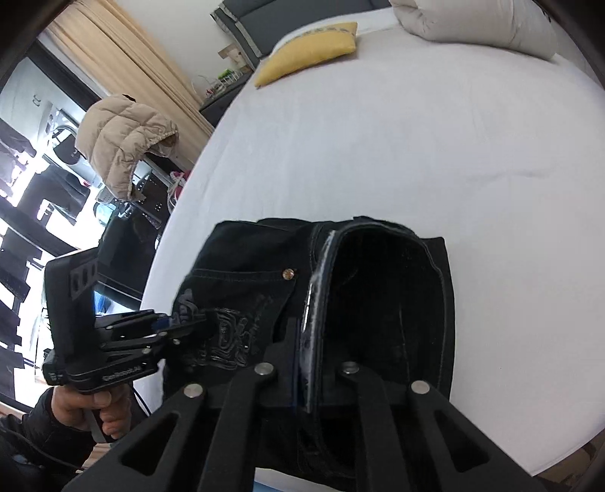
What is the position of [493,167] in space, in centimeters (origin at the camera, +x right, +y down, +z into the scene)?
(23.9, -11.8, 20.3)

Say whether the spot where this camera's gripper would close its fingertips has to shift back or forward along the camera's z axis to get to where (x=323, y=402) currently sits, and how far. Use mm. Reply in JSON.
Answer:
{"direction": "back", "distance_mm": 66}

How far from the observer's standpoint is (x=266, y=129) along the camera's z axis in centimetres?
49.7

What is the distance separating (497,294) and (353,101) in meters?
0.439

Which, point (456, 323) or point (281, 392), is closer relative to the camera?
point (281, 392)

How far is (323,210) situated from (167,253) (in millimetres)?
348

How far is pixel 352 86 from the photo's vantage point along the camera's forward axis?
43.3 cm

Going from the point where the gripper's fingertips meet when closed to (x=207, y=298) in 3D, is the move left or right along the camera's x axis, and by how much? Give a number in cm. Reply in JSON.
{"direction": "left", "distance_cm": 10.3}

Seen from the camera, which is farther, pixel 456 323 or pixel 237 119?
pixel 237 119

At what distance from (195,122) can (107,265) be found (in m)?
1.286

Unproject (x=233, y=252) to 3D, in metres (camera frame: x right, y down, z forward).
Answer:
(-0.078, -0.010, 0.257)

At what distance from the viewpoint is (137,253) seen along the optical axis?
145.4 cm

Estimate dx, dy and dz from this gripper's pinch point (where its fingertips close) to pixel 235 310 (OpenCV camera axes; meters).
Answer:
(-0.069, 0.012, 0.097)

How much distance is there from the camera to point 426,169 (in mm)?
246

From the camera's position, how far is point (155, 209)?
147.6 centimetres

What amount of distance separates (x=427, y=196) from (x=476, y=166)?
0.296 ft

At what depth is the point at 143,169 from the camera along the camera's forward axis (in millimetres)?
1292

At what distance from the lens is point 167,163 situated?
1343 millimetres

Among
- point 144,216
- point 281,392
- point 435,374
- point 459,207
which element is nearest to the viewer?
point 281,392

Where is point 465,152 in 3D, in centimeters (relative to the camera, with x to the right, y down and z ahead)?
(21.5, -14.3, 23.0)

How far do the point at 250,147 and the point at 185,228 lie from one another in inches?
9.16

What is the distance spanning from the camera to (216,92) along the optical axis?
1.527 m

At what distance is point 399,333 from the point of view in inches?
6.07

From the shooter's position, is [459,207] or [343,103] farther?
[343,103]

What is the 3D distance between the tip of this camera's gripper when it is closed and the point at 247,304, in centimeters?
11.1

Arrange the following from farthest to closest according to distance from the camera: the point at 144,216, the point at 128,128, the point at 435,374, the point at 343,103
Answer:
the point at 144,216
the point at 128,128
the point at 343,103
the point at 435,374

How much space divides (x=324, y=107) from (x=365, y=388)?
0.523 meters
